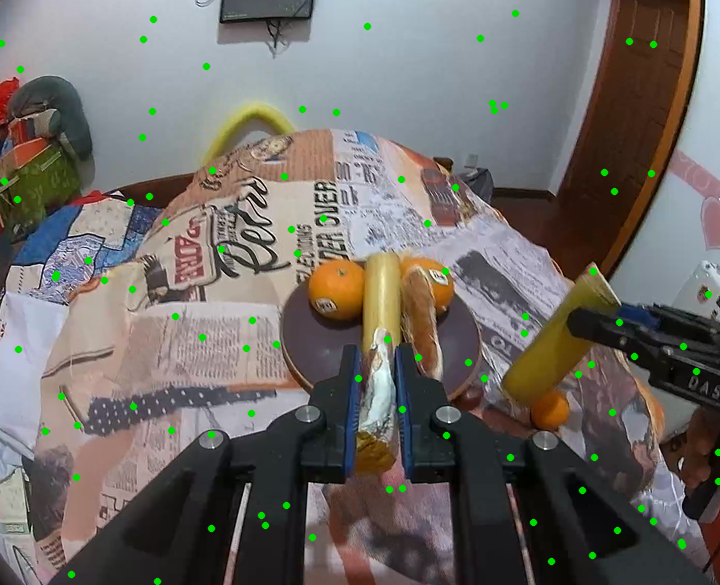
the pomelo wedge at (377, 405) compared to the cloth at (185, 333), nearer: pomelo wedge
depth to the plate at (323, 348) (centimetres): 28.9
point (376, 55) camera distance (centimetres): 118.1
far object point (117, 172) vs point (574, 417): point (117, 172)
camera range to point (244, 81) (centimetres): 111.4
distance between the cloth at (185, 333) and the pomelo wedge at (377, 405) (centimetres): 24.4
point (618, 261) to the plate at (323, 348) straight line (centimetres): 144.2
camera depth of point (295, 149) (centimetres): 60.7
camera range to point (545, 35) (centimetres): 117.1
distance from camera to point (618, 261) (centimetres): 107.2
